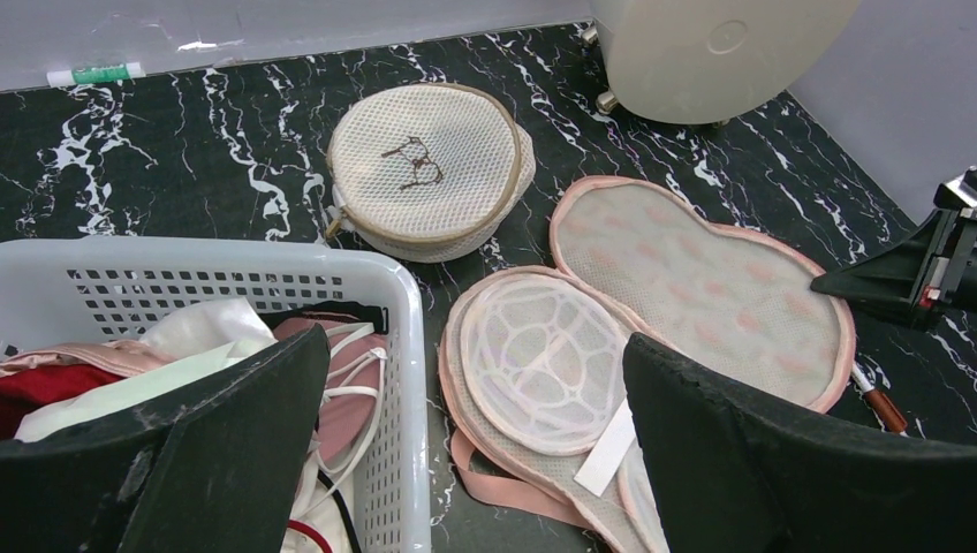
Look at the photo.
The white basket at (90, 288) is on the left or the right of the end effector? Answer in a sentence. To line up with the white basket at (90, 288), the gripper must shift left.
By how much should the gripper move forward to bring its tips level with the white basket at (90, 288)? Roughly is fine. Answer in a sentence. To be level with the white basket at (90, 288), the gripper must still advance 4 in.
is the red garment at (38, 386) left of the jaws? yes
